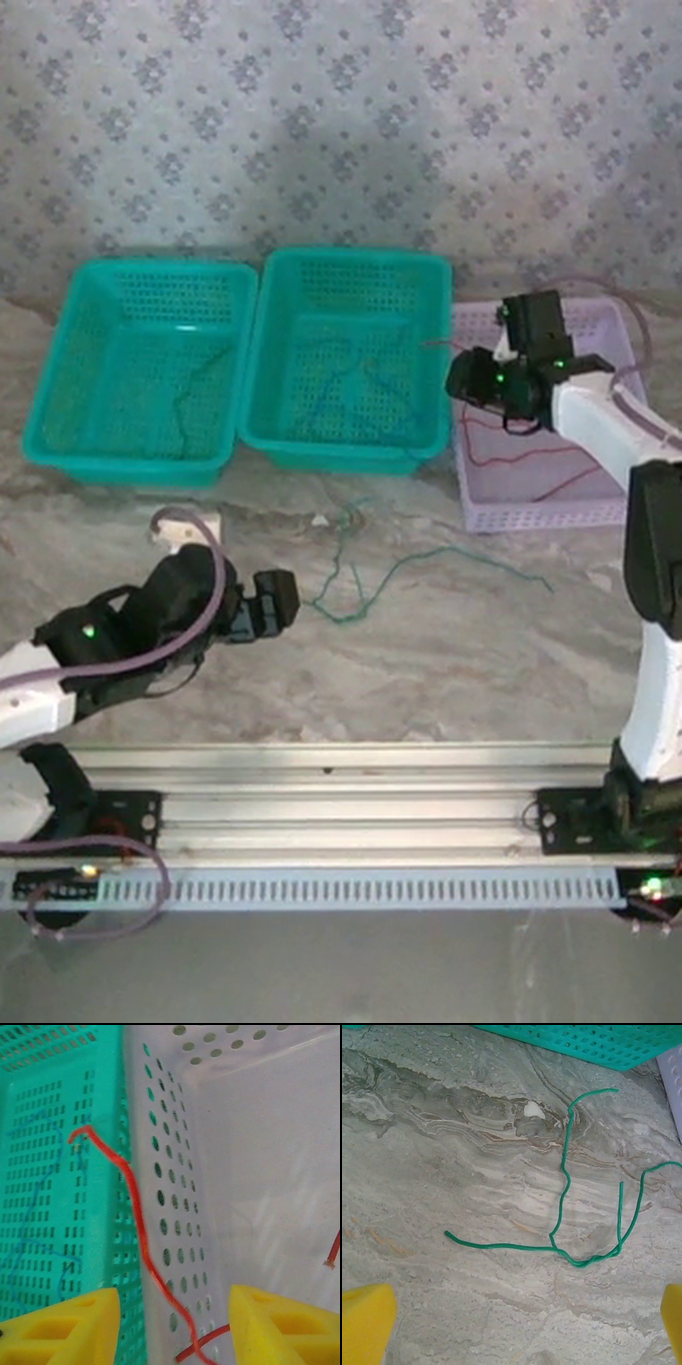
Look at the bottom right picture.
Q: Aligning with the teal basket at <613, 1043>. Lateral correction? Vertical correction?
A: 8.1 cm right, then 9.0 cm up
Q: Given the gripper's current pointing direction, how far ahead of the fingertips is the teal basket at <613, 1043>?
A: 23.2 cm
